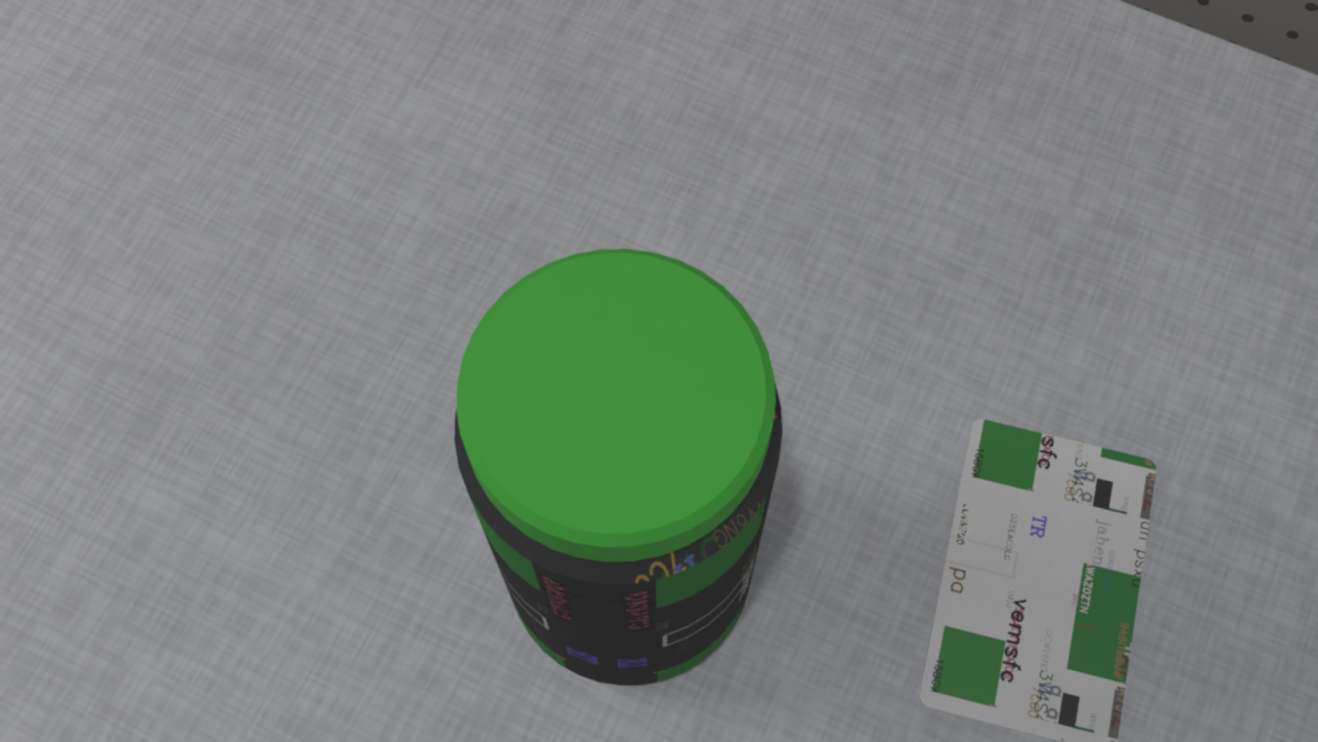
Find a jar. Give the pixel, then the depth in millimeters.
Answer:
(620, 459), 283 millimeters

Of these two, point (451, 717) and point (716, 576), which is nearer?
point (716, 576)

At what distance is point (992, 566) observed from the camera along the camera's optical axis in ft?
1.375

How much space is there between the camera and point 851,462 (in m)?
0.431

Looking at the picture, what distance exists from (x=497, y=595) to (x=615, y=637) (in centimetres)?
8.2

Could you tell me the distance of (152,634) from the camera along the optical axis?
41.3cm

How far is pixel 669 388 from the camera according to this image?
28.8 cm

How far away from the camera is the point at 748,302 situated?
1.477 feet

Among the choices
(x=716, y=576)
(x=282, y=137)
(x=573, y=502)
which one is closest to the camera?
(x=573, y=502)

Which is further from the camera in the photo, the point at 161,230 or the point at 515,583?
the point at 161,230

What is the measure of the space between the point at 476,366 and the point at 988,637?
0.625 feet

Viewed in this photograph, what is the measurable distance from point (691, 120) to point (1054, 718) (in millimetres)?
211

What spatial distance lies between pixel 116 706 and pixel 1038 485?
0.265 m

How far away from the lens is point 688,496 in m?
0.280

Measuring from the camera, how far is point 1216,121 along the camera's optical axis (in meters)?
0.473

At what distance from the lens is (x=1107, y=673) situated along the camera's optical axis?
1.338 ft

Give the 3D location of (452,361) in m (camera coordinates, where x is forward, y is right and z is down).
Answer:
(0.443, -0.062, -0.003)

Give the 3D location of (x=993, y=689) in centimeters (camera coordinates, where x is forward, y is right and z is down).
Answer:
(40.6, 9.1, 8.7)
